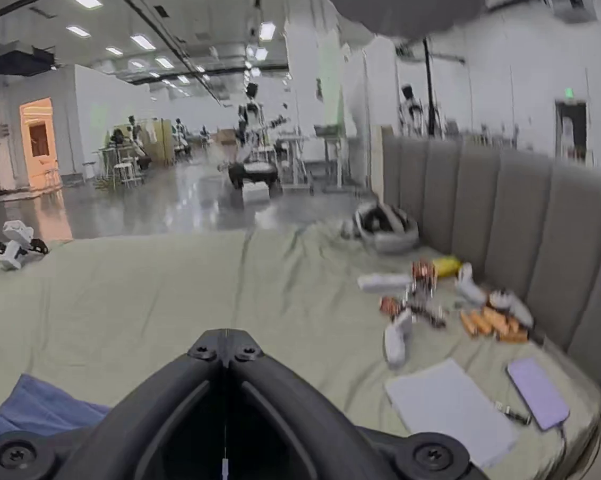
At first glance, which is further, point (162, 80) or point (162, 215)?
point (162, 80)

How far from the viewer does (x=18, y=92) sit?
4.54m

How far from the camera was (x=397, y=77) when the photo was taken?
250.3cm

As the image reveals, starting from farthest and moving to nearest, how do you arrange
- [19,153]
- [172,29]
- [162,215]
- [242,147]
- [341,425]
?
[172,29] > [19,153] > [242,147] > [162,215] > [341,425]

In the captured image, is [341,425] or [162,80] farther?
[162,80]

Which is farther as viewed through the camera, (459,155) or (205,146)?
(205,146)

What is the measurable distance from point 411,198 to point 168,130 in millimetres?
6865

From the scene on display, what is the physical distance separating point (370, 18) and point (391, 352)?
49.89 inches

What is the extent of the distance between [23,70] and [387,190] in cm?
825.1

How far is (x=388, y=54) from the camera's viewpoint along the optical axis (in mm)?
2527

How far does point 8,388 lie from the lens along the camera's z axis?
13.06 inches

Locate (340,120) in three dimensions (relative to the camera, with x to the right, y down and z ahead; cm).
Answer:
(59.0, -159.1, 391.3)

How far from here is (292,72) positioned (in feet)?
18.71

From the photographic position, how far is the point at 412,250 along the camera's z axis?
98.5 cm

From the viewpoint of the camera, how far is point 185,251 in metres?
1.01

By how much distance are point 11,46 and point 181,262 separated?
7061 millimetres

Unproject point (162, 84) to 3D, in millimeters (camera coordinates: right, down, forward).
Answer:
(-3375, -3980, 6401)

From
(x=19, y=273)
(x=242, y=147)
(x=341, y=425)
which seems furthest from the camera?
(x=242, y=147)

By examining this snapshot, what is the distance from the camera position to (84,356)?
1.548 feet

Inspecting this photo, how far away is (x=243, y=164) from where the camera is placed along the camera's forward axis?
4.29 metres

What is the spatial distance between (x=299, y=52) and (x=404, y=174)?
5.81m

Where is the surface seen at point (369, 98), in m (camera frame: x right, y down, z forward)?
(0.904, -1.649, 3.362)

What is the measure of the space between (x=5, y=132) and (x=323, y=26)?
8.18m
